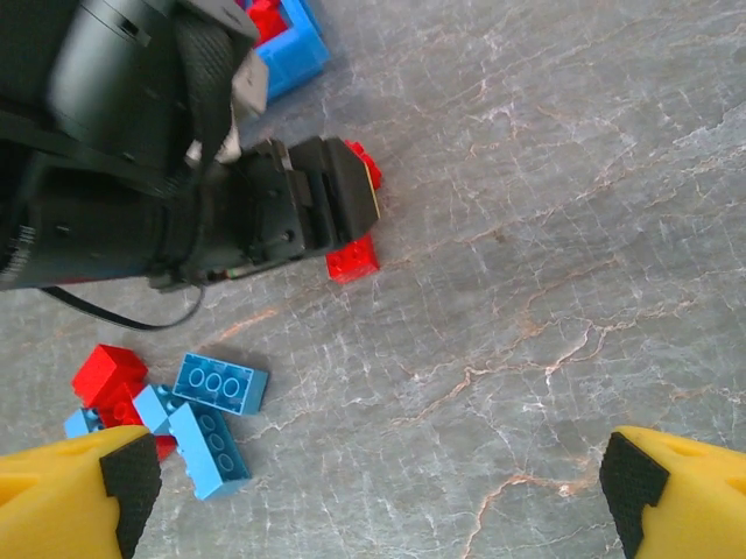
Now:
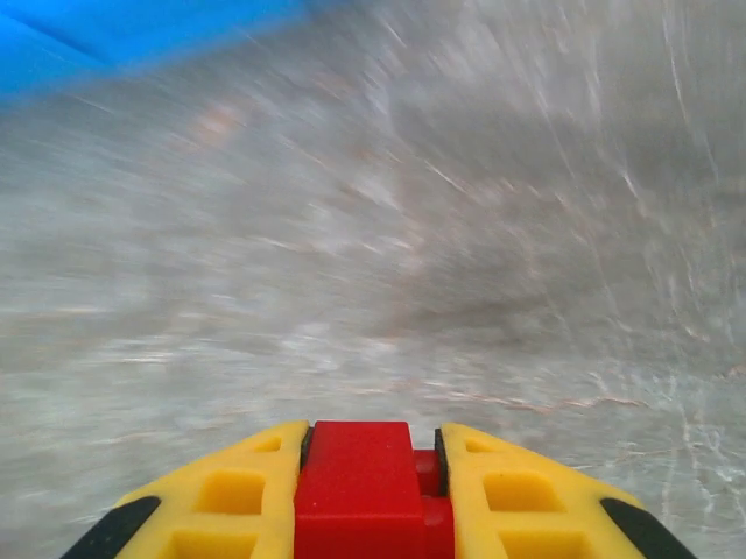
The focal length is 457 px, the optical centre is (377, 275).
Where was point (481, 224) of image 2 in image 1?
[366, 138]
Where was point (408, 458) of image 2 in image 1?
on the gripper
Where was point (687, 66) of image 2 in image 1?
[430, 68]
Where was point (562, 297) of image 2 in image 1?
[399, 153]
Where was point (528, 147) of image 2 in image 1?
[380, 108]
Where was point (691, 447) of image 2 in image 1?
[457, 190]
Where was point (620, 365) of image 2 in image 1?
[425, 169]
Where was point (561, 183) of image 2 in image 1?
[393, 116]
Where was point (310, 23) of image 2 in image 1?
[298, 93]
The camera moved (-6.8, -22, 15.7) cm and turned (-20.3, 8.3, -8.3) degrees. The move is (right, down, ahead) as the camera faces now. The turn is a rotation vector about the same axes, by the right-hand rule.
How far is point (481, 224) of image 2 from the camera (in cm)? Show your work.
Same point in image 1: (366, 138)
Lens distortion: small
Corrected for the turn = (366, 138) rotated by (20.3, -8.3, 8.3) degrees = (327, -78)
Parallax in y = -78 - 224 = -302 px
Pixels from centre = -78 - 275 = -353 px
Depth = (focal length * move down - pixels from centre * move ahead) / parallax = (457 * (-22) - (-353) * 15.7) / (-302) = (-10054 - (-5542.1)) / (-302) = -4511.9 / (-302) = 14.9 cm
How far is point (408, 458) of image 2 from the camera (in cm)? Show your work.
Same point in image 1: it moves with the camera, so can't triangulate
Depth by eye ≈ 7.4 cm
